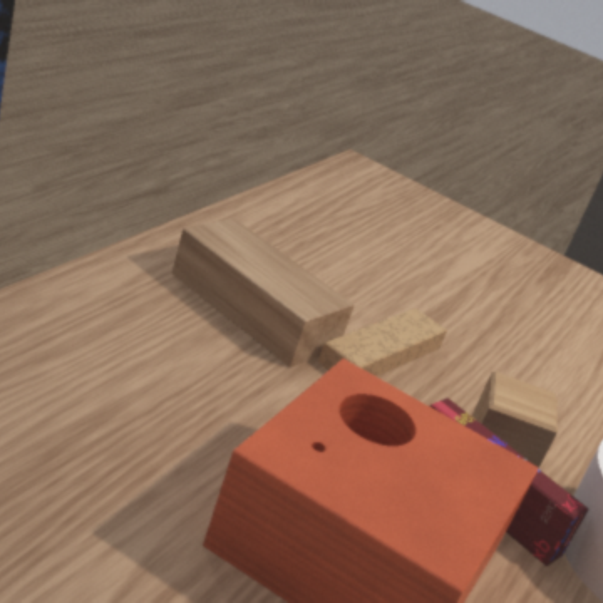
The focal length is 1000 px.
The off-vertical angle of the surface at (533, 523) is 0 deg.
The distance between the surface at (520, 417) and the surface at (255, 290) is 0.125 metres.
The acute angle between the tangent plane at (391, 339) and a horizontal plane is 0 deg.
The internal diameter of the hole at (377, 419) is 0.028 metres.
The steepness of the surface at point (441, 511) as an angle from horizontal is 0 deg.
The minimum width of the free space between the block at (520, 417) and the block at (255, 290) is 0.067 metres.
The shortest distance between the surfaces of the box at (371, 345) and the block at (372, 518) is 0.047 metres.
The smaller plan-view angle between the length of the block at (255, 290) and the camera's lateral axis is 43 deg.
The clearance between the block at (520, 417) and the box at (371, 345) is 0.041 metres.
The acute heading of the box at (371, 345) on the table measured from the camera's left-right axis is 47 deg.
